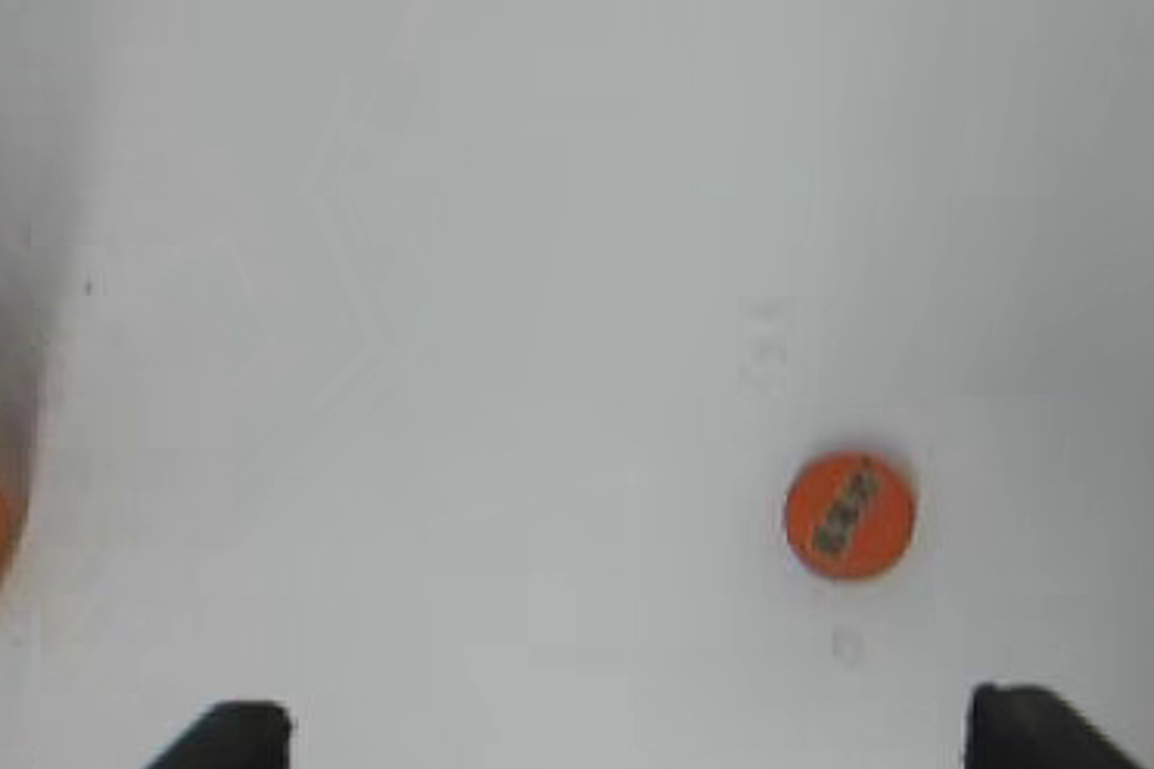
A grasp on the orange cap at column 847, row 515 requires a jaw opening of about 2.9 cm.
